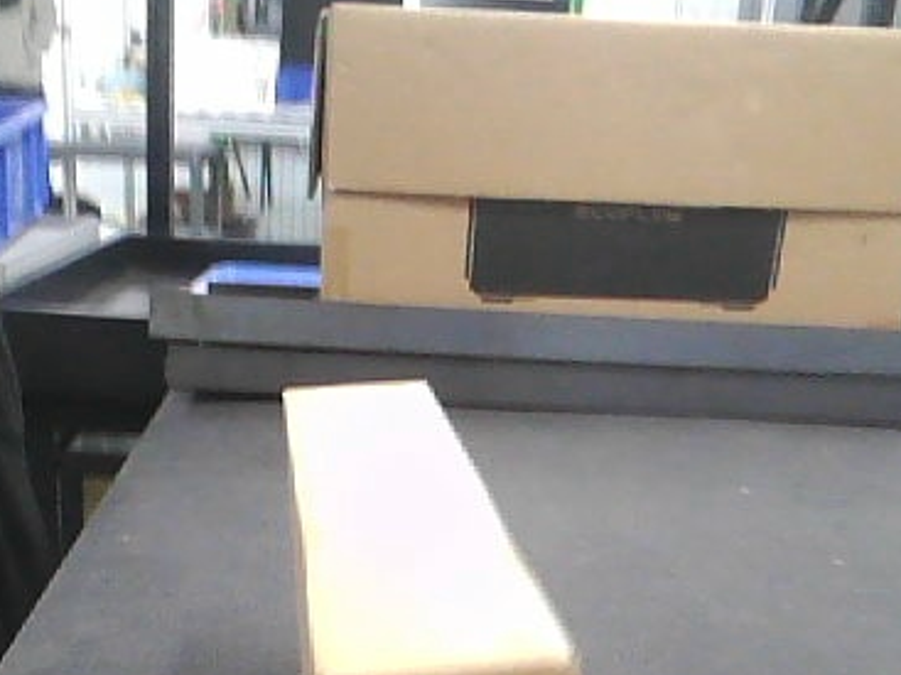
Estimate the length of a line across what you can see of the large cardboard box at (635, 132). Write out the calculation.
Actual size ~ 20.9 cm
Edges: (627, 313), (640, 26)
Apparent size = sqrt((640 - 627)**2 + (313 - 26)**2) = 287 px
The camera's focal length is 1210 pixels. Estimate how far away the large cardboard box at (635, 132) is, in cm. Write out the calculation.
Distance from the camera = focal length * actual size / apparent size = 1210 * 20.9 / 287 = 88.1 cm
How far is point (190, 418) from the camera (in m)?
0.92
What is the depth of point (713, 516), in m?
0.75
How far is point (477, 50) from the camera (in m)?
0.88
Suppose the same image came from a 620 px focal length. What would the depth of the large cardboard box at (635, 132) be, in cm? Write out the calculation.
Distance from the camera = focal length * actual size / apparent size = 620 * 20.9 / 287 = 45.1 cm
